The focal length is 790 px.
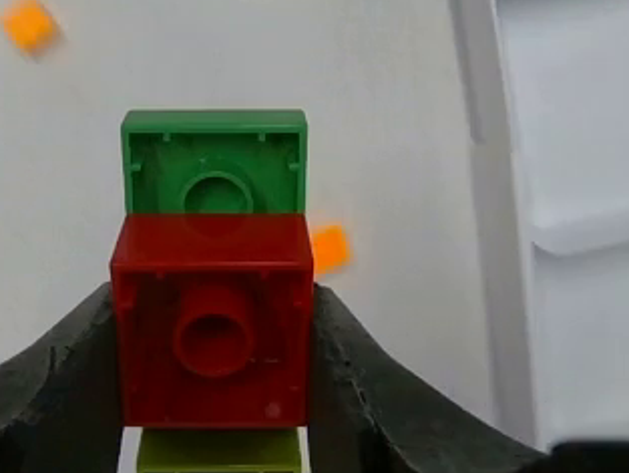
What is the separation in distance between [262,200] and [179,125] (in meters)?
0.022

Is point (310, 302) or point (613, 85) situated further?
point (613, 85)

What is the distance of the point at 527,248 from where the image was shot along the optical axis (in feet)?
0.981

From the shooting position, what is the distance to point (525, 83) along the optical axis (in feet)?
1.064

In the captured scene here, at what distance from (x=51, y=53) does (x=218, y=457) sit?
21.1 centimetres

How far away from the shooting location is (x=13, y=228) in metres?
0.316

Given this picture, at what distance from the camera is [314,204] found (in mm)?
328

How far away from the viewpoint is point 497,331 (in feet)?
1.129

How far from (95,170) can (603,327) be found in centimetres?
22.6

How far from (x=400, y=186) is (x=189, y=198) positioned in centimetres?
19.5

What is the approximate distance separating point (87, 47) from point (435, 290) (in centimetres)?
17.5

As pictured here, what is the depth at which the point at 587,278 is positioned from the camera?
1.140 ft

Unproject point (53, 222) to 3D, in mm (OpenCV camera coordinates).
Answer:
(-107, -6, 317)

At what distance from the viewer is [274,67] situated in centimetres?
31.5

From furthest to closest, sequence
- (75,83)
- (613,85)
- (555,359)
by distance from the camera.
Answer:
1. (555,359)
2. (613,85)
3. (75,83)

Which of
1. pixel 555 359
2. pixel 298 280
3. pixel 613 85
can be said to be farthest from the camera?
pixel 555 359

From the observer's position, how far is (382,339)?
1.130 ft

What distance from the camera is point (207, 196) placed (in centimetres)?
14.5

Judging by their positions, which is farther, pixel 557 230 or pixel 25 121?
pixel 557 230

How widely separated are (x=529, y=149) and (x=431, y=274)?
0.065 m

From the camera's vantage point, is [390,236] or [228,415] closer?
[228,415]

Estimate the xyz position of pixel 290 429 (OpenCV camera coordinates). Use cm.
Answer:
(-0.5, 3.7, 15.4)

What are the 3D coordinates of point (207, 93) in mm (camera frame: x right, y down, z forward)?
(-43, -57, 314)
